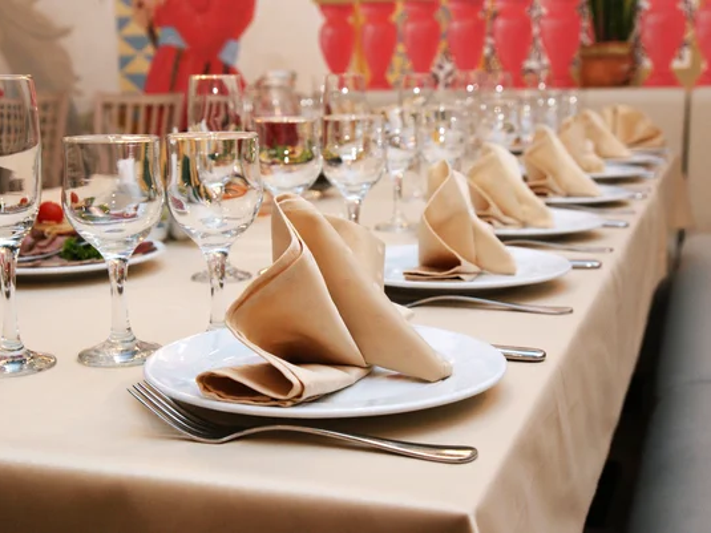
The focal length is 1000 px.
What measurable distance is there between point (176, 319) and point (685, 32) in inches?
140

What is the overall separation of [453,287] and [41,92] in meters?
5.11

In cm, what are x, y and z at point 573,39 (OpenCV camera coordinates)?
(82, -86, 380)

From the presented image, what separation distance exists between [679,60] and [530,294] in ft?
11.3

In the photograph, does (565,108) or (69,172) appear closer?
(69,172)

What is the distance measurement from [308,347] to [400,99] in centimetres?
140

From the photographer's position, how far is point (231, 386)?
0.68 metres

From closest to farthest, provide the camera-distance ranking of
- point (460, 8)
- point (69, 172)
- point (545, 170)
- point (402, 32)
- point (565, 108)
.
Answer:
1. point (69, 172)
2. point (545, 170)
3. point (565, 108)
4. point (460, 8)
5. point (402, 32)

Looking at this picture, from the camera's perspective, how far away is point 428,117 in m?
1.61

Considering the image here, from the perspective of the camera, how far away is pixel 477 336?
35.6 inches

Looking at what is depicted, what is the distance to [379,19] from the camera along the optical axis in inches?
150

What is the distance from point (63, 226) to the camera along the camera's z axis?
1.32 meters

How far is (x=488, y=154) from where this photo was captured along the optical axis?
1491 millimetres

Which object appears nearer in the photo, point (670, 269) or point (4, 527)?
point (4, 527)

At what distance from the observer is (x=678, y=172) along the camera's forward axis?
285cm

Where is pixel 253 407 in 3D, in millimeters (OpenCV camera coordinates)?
(-65, 89, 636)

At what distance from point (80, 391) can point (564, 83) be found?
340 cm

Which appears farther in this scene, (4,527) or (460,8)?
(460,8)

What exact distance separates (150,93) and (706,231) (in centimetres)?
284

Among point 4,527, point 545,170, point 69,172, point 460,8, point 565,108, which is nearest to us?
point 4,527

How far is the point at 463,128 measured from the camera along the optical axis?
164cm

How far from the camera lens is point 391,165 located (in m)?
1.51

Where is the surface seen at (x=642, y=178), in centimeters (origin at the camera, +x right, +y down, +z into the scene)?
(67, -20, 233)
